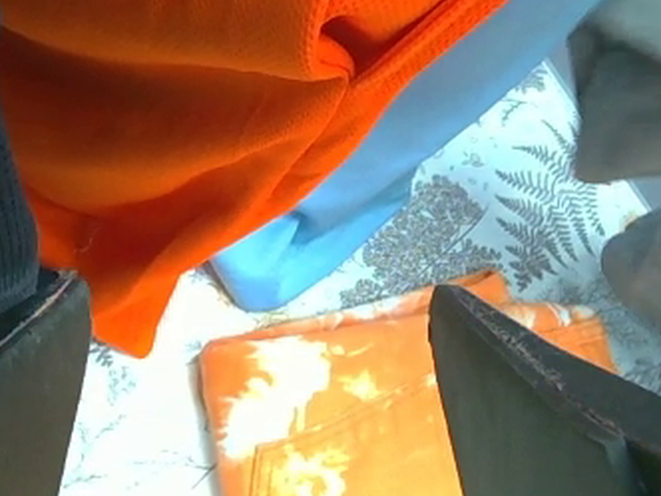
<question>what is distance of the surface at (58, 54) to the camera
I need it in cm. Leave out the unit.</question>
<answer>26</answer>
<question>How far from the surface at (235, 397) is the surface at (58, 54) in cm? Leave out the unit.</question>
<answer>20</answer>
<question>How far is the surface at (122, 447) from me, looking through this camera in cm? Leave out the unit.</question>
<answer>40</answer>
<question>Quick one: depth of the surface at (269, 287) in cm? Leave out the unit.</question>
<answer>45</answer>
